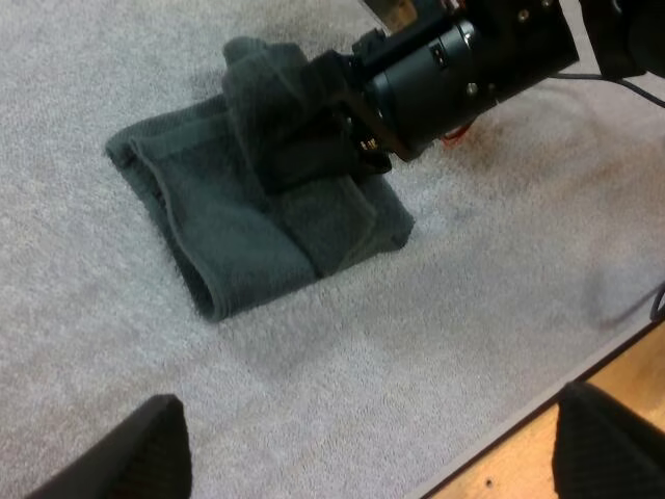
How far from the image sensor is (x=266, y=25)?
1.534 ft

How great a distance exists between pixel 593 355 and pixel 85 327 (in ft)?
1.217

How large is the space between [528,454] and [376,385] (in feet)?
0.413

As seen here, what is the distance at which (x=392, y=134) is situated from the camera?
0.319m

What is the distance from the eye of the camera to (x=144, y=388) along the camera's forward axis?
0.374 m

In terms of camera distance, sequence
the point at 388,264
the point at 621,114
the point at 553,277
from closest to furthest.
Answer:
1. the point at 388,264
2. the point at 553,277
3. the point at 621,114

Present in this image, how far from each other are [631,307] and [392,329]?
0.725 ft

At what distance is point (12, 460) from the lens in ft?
1.118

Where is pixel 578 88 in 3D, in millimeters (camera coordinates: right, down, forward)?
(208, -154, 571)

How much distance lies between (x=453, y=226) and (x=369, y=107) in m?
0.198

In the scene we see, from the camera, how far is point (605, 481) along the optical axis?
3.38 inches

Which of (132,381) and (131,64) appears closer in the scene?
(132,381)

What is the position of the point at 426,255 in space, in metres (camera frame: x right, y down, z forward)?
(0.060, -0.004, 0.467)

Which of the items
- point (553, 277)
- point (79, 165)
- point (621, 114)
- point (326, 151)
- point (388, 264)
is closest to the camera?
point (326, 151)

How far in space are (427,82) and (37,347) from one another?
0.843 ft

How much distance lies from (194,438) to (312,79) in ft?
0.719

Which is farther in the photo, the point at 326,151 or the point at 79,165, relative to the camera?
the point at 79,165

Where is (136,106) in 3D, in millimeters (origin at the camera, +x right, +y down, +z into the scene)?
(-136, -101, 415)

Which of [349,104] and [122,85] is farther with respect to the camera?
[122,85]

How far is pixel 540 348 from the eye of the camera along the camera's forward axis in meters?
0.483

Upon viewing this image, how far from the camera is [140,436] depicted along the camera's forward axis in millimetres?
81

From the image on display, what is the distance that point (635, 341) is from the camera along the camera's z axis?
52.1 centimetres

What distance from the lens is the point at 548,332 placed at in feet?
1.605
